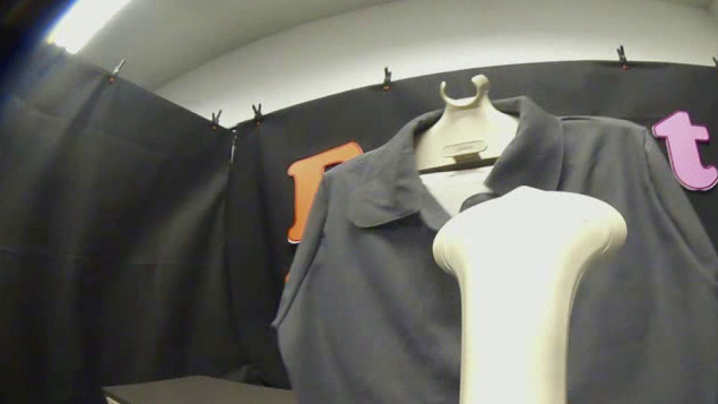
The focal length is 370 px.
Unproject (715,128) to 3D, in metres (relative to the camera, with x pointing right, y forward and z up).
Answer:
(1.042, 0.747, 0.349)

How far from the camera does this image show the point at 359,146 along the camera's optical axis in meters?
1.289

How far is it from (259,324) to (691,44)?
2768 mm

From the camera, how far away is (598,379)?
0.218 metres

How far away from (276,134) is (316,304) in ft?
4.098

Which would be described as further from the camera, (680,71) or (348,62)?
(348,62)

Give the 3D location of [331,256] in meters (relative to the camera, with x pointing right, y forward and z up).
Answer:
(-0.031, 0.409, -0.066)

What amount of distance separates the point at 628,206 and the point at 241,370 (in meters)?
1.370

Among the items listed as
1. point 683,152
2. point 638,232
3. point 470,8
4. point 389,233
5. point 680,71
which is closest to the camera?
point 638,232

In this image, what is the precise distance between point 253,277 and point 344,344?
1.052 m

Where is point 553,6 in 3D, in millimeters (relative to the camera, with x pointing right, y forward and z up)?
(1015, 1839, 1510)

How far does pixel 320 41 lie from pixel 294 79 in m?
0.404

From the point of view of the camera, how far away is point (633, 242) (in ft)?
0.844

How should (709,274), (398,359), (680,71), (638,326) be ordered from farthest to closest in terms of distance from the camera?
1. (680,71)
2. (398,359)
3. (638,326)
4. (709,274)

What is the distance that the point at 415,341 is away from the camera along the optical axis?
1.045 feet

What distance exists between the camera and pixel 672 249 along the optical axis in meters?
0.224

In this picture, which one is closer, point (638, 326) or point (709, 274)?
point (709, 274)

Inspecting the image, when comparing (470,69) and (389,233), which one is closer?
(389,233)

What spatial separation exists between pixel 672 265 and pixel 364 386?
1.039 ft

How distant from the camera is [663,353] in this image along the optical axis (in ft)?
0.629

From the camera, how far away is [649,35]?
1510 millimetres

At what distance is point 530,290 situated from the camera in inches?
4.53

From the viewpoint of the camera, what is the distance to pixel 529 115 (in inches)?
14.28
